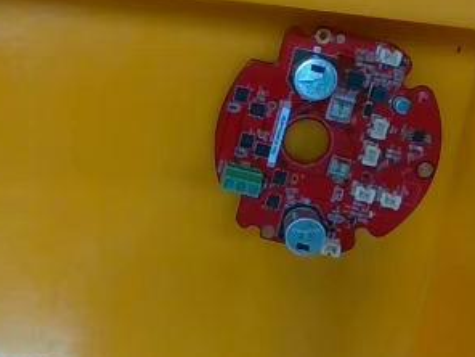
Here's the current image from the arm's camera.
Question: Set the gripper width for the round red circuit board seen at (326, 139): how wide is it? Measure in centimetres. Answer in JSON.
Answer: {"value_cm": 9.1}

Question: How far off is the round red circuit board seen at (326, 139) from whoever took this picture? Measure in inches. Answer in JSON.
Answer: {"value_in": 10.3}

